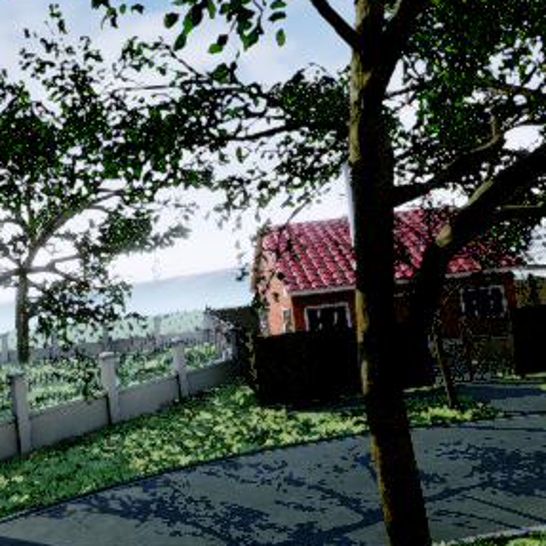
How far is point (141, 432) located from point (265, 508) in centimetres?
784

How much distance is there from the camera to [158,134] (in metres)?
9.31

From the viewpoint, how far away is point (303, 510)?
1268 centimetres

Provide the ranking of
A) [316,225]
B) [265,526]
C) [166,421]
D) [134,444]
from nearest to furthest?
[265,526], [134,444], [166,421], [316,225]

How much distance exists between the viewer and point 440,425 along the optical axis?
18.6 meters

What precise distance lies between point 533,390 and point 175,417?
11690mm

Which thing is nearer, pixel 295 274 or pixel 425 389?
pixel 425 389

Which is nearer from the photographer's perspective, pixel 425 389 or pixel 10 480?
pixel 10 480

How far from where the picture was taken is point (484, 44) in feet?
30.9

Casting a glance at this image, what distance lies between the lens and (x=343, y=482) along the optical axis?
14.2m

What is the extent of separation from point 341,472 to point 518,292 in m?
31.4

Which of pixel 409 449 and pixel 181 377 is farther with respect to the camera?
pixel 181 377

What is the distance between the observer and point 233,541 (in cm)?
1140

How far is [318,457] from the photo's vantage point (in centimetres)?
1616

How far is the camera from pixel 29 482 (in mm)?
14993

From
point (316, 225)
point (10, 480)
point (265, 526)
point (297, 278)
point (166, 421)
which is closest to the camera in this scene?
point (265, 526)

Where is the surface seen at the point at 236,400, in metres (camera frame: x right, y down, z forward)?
(-1.52, 4.69, 22.82)

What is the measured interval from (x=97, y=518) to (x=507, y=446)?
989 cm

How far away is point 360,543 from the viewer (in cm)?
1114

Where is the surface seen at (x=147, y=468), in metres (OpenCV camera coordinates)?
(-3.42, 5.18, 15.99)

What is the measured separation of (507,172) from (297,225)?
89.5ft

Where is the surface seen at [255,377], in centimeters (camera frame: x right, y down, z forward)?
(-82, 380, 2261)

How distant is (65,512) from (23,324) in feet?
97.2
